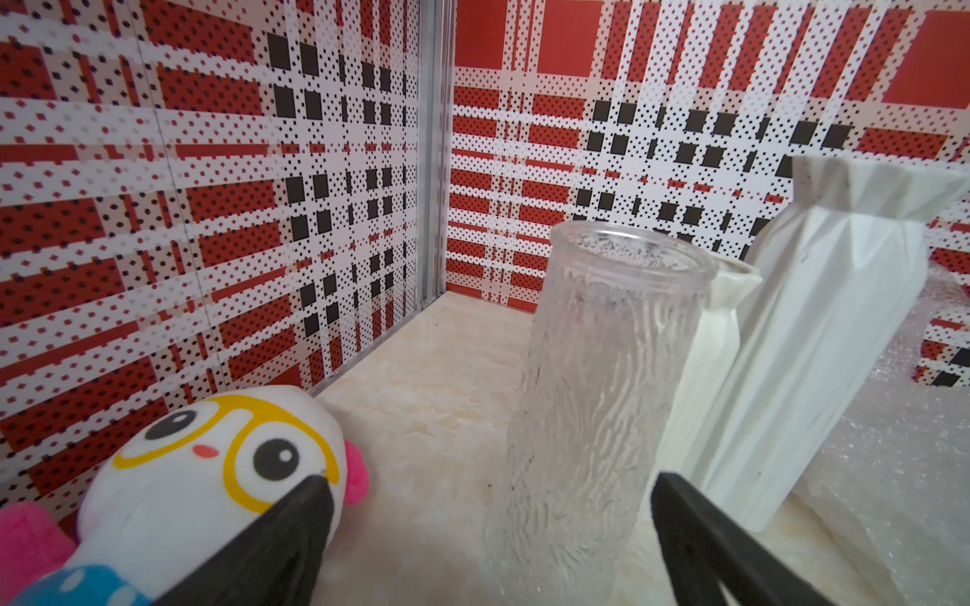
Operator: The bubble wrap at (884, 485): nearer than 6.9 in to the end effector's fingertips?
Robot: No
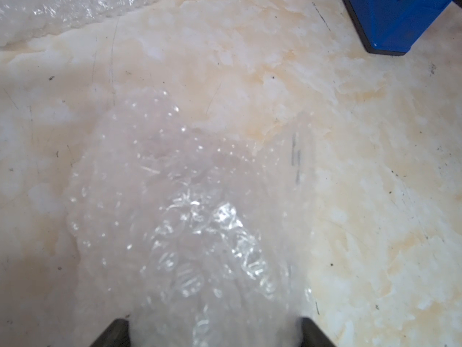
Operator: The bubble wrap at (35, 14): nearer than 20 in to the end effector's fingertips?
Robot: Yes
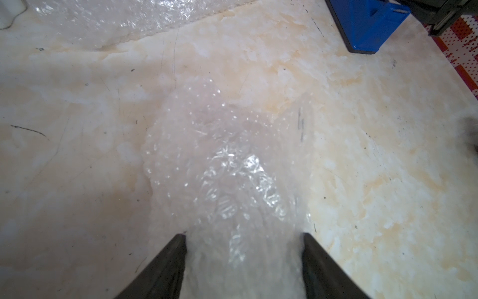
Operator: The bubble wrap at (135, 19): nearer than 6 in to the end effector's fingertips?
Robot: No
